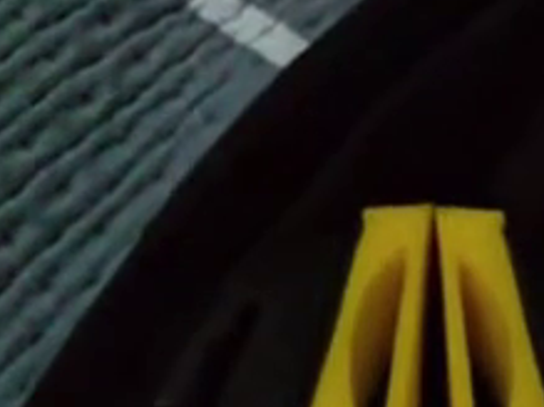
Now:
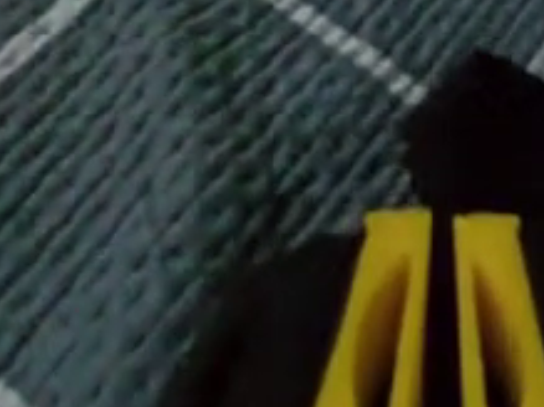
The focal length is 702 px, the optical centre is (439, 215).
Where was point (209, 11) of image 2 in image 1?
out of view
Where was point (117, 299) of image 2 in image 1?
out of view
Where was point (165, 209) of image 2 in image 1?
out of view
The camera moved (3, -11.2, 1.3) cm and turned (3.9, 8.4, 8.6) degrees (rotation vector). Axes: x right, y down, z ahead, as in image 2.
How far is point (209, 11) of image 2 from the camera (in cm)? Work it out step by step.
Match in image 1: out of view, so can't triangulate
Estimated depth ≈ 31.1 cm
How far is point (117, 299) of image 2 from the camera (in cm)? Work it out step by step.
Match in image 1: out of view, so can't triangulate
Estimated depth ≈ 24.2 cm
